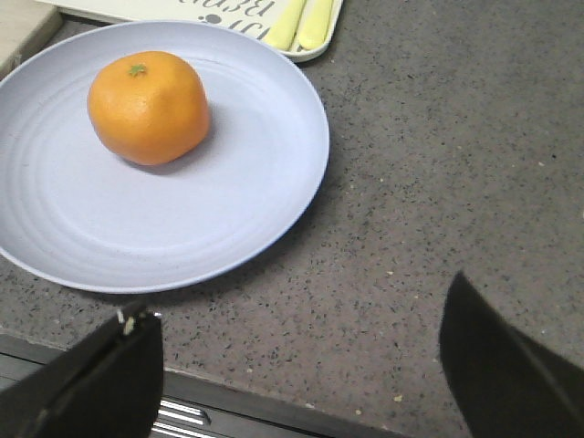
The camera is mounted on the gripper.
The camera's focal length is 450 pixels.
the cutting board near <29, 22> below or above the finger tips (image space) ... above
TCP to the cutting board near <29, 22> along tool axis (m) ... 0.29
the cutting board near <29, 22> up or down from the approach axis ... up
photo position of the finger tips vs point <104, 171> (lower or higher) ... lower
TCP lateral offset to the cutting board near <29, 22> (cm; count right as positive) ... -21
